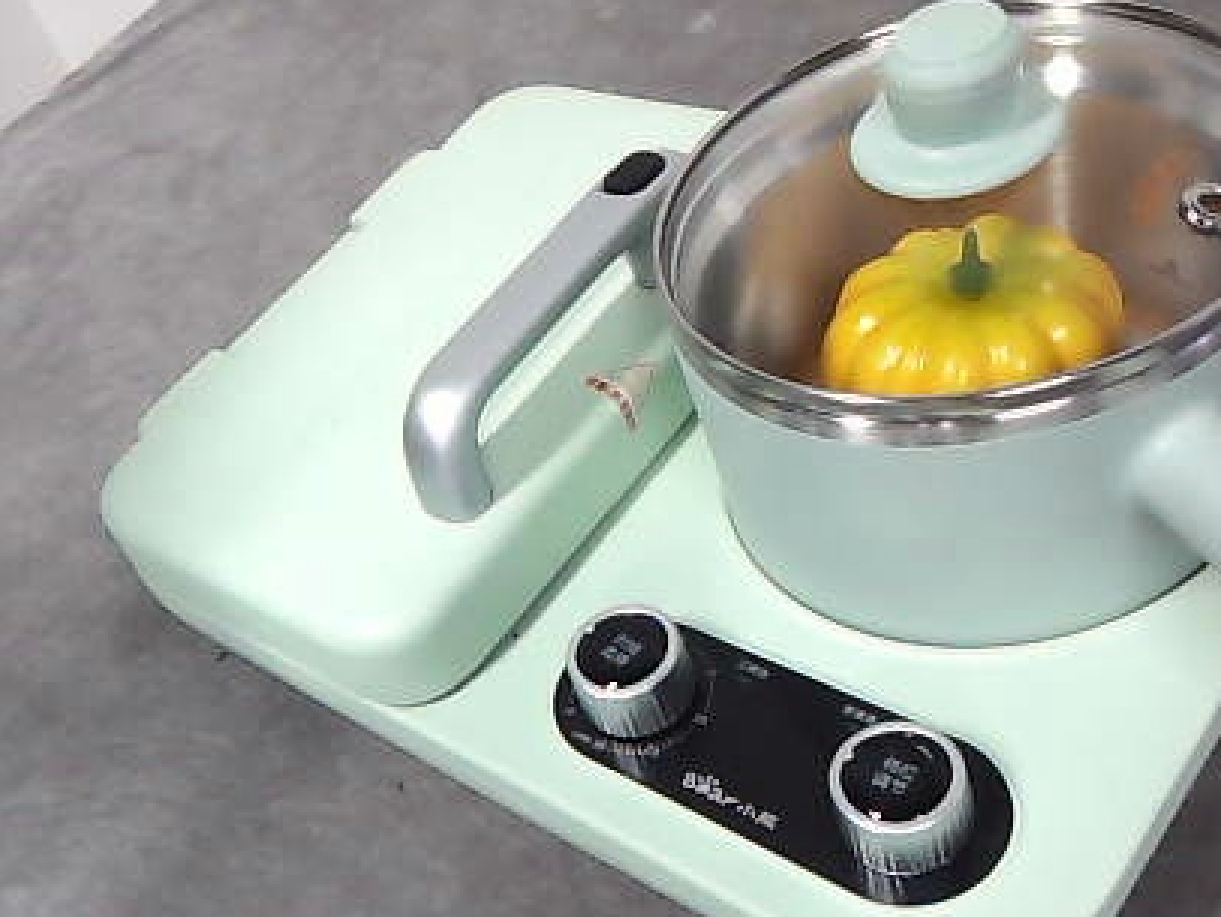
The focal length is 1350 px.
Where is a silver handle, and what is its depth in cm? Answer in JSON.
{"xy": [605, 223], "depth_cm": 41.0}
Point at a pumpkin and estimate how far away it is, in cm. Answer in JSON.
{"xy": [987, 305], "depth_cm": 35.3}
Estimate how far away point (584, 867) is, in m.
0.427
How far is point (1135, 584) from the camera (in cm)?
34.9
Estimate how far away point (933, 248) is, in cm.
36.9
